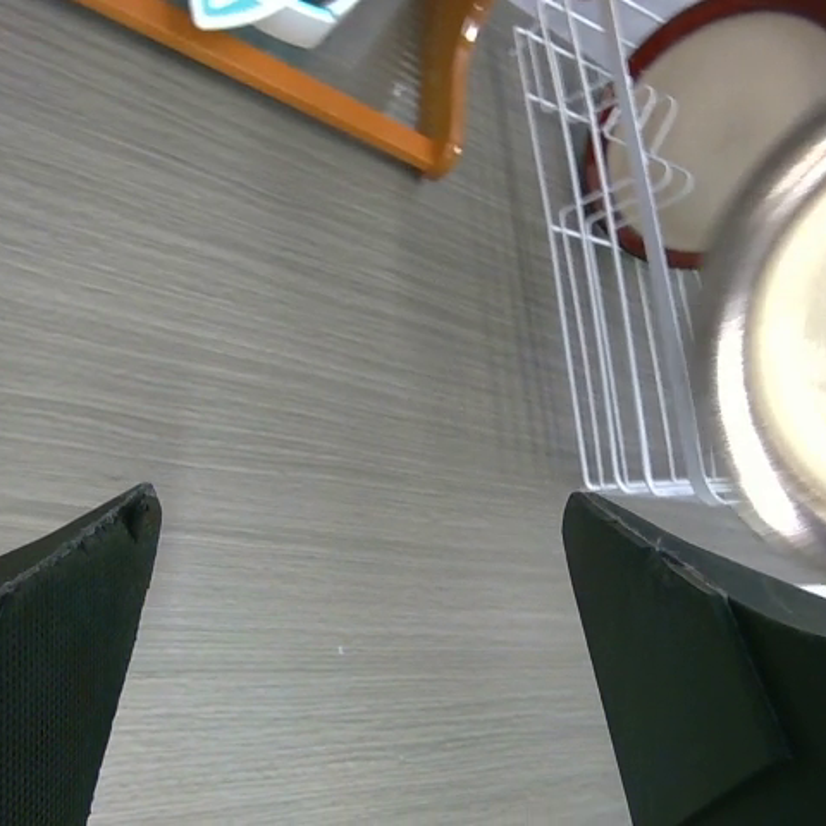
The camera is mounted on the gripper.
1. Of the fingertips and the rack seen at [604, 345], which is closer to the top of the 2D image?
the rack seen at [604, 345]
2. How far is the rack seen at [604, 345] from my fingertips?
43.5 cm
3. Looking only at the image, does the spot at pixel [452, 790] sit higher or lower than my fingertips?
lower
